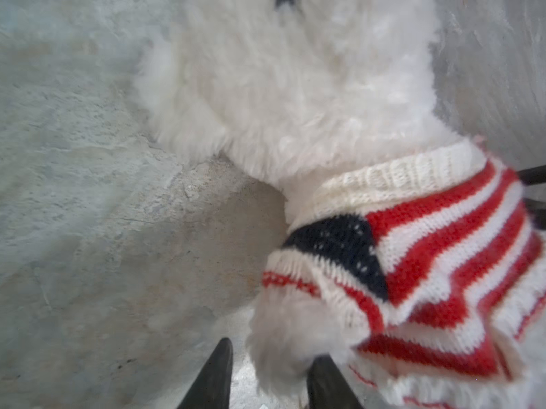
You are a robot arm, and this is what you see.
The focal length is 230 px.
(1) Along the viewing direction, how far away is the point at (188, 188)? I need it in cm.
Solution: 14.4cm.
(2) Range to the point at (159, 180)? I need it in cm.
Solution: Close to 14.0cm.
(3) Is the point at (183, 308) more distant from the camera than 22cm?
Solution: no
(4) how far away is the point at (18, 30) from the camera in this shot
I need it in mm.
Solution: Maybe 132mm.
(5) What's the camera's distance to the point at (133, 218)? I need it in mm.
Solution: Its depth is about 131mm.
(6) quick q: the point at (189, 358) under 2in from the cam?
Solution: no
